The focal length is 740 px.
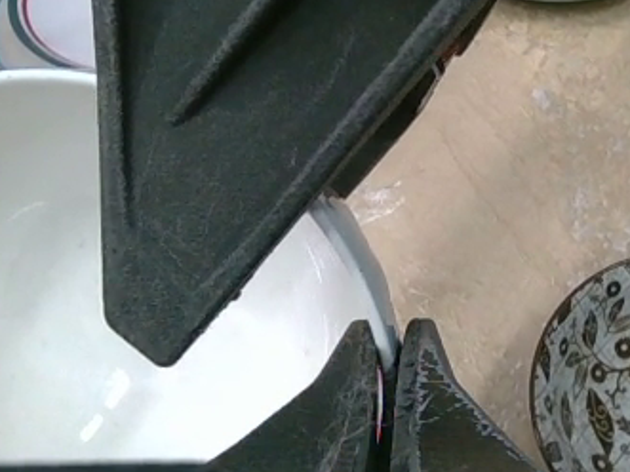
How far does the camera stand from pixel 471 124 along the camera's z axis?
1.301ft

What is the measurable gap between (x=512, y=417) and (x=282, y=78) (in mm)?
236

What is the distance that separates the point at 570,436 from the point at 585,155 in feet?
0.52

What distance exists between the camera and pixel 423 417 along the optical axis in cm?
9.3

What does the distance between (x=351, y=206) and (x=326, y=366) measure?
27.2cm

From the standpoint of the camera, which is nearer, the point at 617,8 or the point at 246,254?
the point at 246,254

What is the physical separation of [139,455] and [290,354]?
42 millimetres

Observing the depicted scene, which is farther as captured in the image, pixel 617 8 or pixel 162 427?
pixel 617 8

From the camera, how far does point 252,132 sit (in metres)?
0.12

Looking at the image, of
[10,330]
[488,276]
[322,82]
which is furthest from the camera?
[488,276]

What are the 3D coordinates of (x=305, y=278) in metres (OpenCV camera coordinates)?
(-0.002, 0.009, 0.156)

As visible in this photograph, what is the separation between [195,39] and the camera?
116mm

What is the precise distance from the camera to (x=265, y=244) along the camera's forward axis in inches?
4.51

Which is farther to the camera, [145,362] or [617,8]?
[617,8]

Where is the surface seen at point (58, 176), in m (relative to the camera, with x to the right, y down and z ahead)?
(-0.050, -0.012, 0.156)

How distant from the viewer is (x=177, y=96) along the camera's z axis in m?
0.12

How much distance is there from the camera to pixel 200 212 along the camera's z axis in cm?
11.5

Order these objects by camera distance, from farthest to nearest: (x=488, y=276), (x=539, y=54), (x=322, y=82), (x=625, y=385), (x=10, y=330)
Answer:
(x=539, y=54), (x=488, y=276), (x=625, y=385), (x=10, y=330), (x=322, y=82)

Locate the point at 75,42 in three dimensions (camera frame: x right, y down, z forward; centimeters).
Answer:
(-13.5, -11.1, 44.7)

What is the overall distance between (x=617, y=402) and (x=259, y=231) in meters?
0.23

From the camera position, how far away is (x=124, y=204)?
11.6 cm

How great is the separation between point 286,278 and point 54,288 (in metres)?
0.05

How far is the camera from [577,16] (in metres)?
0.42
